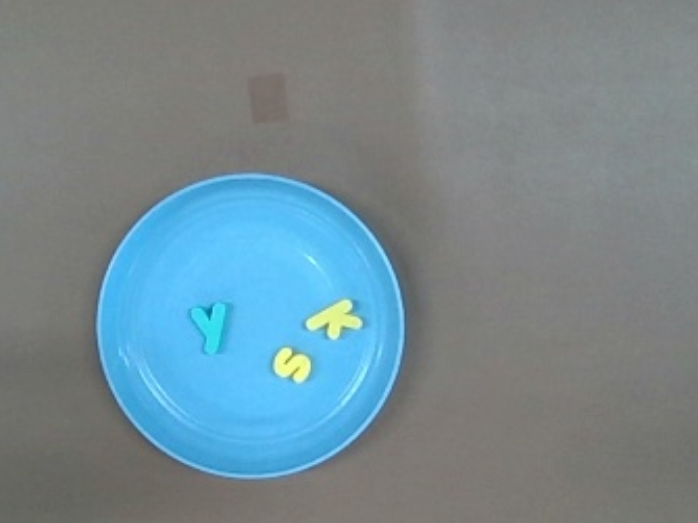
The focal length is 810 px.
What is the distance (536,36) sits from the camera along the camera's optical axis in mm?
534

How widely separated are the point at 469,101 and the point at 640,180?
12.5 cm

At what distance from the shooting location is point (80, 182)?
20.68 inches

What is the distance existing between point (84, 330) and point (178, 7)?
22.0 centimetres

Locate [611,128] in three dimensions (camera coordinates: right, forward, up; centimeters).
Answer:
(17.1, 54.0, 8.7)

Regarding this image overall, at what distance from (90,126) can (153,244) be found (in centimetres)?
8.9

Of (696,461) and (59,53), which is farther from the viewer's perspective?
(696,461)

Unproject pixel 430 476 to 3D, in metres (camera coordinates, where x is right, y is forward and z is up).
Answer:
(0.055, 0.550, -0.147)

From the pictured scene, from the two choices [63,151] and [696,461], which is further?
[696,461]

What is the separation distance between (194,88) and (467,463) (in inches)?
12.20

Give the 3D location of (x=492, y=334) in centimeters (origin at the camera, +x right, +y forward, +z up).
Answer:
(9.6, 54.6, -4.9)

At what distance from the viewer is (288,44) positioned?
52.6 centimetres

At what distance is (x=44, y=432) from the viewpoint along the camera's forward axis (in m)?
0.535

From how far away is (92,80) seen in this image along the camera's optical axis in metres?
0.521

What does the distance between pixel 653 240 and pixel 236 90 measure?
0.292m

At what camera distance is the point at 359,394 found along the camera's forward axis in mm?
531

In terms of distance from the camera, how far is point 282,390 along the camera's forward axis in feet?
1.754

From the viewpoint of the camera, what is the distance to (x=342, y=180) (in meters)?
0.534

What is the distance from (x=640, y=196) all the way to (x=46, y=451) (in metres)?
0.434

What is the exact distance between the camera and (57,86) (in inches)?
20.50
